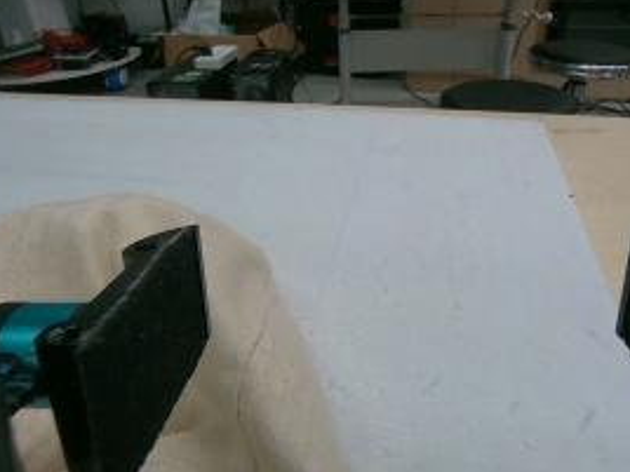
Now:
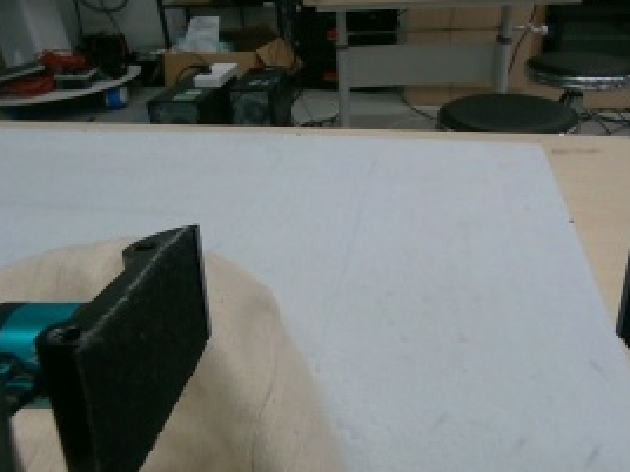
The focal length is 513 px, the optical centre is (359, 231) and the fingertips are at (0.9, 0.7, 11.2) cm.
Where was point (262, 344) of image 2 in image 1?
[252, 297]
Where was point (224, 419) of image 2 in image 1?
[210, 366]
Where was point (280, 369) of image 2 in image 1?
[271, 323]
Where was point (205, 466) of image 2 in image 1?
[192, 419]
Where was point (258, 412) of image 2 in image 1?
[245, 360]
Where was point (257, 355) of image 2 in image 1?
[247, 308]
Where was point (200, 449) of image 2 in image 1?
[187, 404]
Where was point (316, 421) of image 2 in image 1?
[306, 379]
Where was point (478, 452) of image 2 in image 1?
[470, 414]
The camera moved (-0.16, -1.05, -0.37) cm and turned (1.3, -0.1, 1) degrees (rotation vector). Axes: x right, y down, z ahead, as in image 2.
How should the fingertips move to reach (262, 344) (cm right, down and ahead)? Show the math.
Same point in image 1: (252, 297)
Lens distortion: small
With the camera's turn undone = (252, 297) rotated by (-1.3, 0.1, -1) degrees = (254, 311)
Parallax in y = 311 − 344 = -33 px
Pixels from centre = 311 − 231 = 80 px
Depth = (focal length × move down − pixels from centre × move ahead) / parallax = (513 × (-1.05) − 80 × (-0.37)) / (-33) = (-538.65 − (-29.6)) / (-33) = -509.05 / (-33) = 15.4 cm
Right of the camera = (x − centre x) × depth / focal length = (262 − 359) × 15.4 / 513 = -2.9 cm
Down from the camera = (y − centre y) × depth / focal length = (344 − 231) × 15.4 / 513 = 3.4 cm
From the fingertips = (right, down, depth) − fingertips = (-2.9, 3.4, 15.4) − (0.9, 0.7, 11.2) = (-3.8, 2.7, 4.2) cm
Would closing now pinch that exact spot? no
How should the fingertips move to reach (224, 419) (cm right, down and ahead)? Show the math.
Same point in image 1: (210, 366)
Lens distortion: small
With the camera's turn undone = (210, 366) rotated by (-1.3, 0.1, -1) degrees = (213, 381)
Parallax in y = 381 − 419 = -38 px
Pixels from centre = 381 − 231 = 150 px
Depth = (focal length × move down − pixels from centre × move ahead) / parallax = (513 × (-1.05) − 150 × (-0.37)) / (-38) = (-538.65 − (-55.5)) / (-38) = -483.15 / (-38) = 12.7 cm
Right of the camera = (x − centre x) × depth / focal length = (224 − 359) × 12.7 / 513 = -3.3 cm
Down from the camera = (y − centre y) × depth / focal length = (419 − 231) × 12.7 / 513 = 4.7 cm
From the fingertips = (right, down, depth) − fingertips = (-3.3, 4.7, 12.7) − (0.9, 0.7, 11.2) = (-4.2, 4.0, 1.5) cm
Would closing now pinch that exact spot? no
